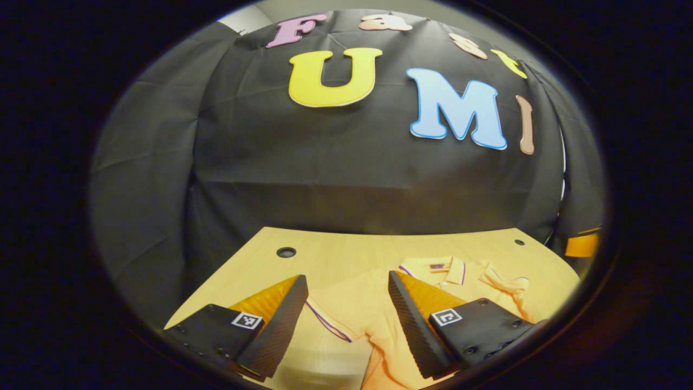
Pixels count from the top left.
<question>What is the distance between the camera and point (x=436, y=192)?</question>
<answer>Around 20.9 in.</answer>
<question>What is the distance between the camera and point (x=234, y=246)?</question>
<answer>Around 25.6 in.</answer>
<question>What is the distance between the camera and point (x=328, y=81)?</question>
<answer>Around 19.7 in.</answer>
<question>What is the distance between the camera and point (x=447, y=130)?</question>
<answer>Around 18.9 in.</answer>
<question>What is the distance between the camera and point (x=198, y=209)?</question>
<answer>Around 23.6 in.</answer>
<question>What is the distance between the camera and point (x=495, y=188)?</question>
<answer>Around 19.5 in.</answer>
